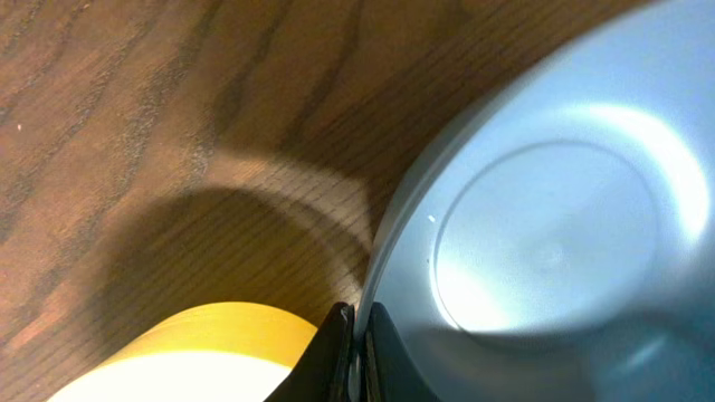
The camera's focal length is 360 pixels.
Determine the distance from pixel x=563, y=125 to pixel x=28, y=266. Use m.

approx. 0.201m

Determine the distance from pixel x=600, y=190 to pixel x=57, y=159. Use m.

approx. 0.194m

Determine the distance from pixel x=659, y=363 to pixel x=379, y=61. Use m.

approx. 0.159m

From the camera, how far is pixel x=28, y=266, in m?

approx. 0.137m

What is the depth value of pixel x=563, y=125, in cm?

approx. 12.0cm

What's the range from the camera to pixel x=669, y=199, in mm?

approx. 131mm

